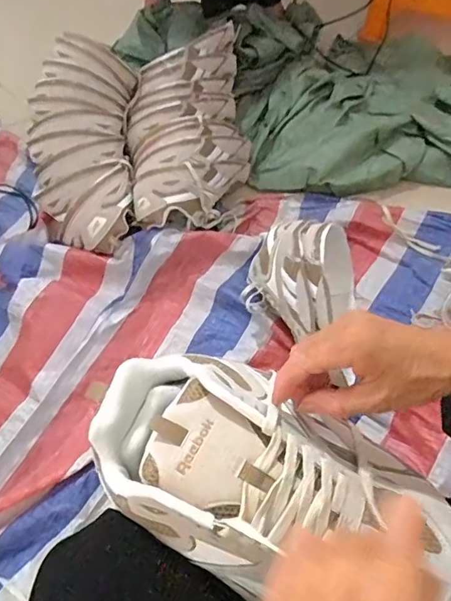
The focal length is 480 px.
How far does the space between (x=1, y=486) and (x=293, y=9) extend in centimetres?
115.2

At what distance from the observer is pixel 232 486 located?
308 mm

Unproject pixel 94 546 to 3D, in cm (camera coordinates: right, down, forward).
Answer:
(-9.4, 17.7, 34.7)

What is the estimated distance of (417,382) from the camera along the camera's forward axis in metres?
0.299

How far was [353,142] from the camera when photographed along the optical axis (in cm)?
96.0

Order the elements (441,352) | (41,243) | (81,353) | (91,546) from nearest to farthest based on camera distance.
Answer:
(441,352)
(91,546)
(81,353)
(41,243)

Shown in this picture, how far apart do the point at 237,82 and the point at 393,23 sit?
0.422m

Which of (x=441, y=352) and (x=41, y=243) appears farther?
(x=41, y=243)

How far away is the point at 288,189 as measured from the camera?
975 millimetres

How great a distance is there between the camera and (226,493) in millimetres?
306

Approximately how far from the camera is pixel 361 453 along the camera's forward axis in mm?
351

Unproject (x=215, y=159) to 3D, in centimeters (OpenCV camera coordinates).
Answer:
(-1.8, -25.8, 88.6)

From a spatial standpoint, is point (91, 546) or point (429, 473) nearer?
point (91, 546)

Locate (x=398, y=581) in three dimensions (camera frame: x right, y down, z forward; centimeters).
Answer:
(6.7, 10.9, 18.6)

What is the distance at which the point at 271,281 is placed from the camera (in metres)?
0.770

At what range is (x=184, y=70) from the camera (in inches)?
37.50

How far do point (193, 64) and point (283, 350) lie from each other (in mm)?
610

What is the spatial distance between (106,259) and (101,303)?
83 millimetres

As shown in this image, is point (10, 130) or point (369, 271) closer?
point (369, 271)

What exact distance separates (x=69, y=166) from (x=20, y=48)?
82.5cm

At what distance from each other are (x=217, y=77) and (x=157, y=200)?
36.2 centimetres

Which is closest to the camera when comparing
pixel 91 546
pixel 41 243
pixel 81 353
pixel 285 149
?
pixel 91 546

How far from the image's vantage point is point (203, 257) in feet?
2.885
